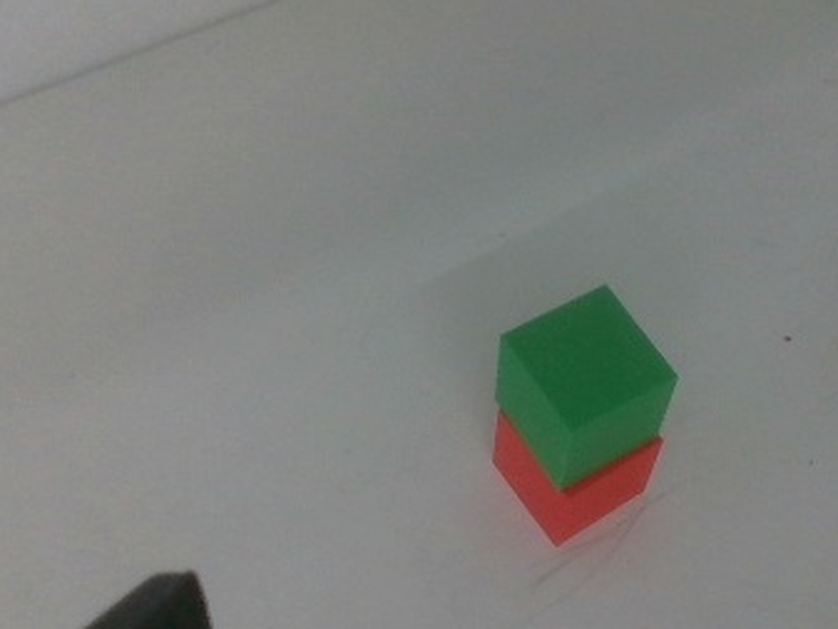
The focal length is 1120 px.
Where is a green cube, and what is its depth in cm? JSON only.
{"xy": [588, 376], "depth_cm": 41.7}
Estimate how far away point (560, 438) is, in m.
0.42
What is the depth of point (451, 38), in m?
0.67
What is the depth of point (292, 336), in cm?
55.5
